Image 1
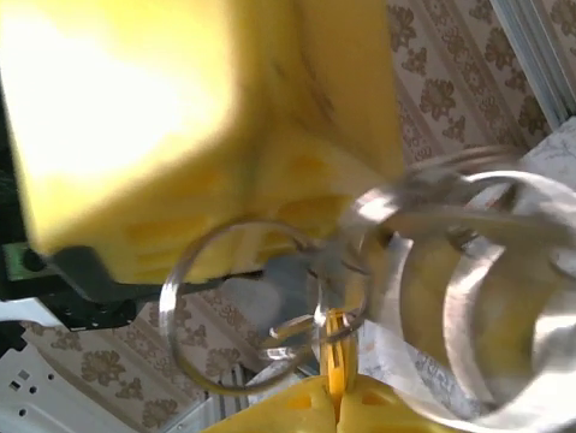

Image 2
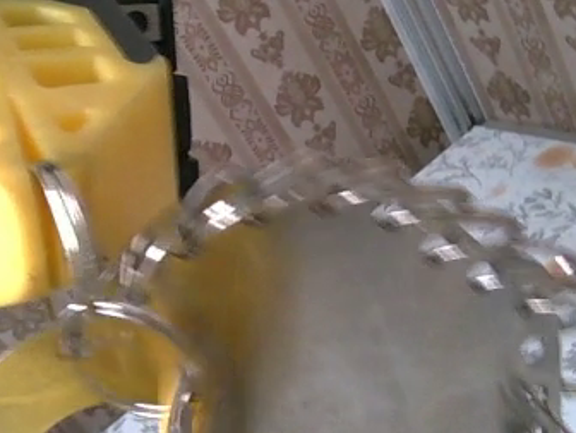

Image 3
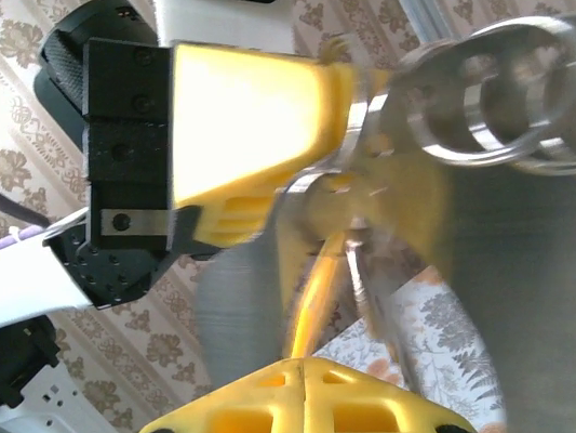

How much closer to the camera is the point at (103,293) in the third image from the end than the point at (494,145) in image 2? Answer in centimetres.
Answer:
75.2 cm
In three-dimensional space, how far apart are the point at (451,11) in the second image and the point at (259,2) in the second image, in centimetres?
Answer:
Approximately 23.6 cm
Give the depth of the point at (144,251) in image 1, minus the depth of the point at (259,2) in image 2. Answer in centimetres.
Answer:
-72.8 cm
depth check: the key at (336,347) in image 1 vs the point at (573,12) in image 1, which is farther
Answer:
The point at (573,12) in image 1
